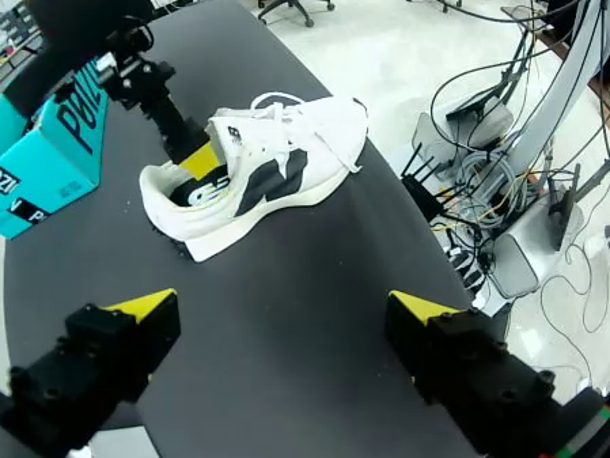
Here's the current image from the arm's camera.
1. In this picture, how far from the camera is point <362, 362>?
0.273 meters
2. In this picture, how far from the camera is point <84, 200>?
0.367 meters
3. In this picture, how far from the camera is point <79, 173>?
0.329 meters
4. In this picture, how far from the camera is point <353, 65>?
1.553 meters
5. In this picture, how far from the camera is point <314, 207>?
0.343 meters
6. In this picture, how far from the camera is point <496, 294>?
0.861 meters
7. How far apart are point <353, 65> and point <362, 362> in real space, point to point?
1.731 meters
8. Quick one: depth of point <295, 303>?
0.301 meters
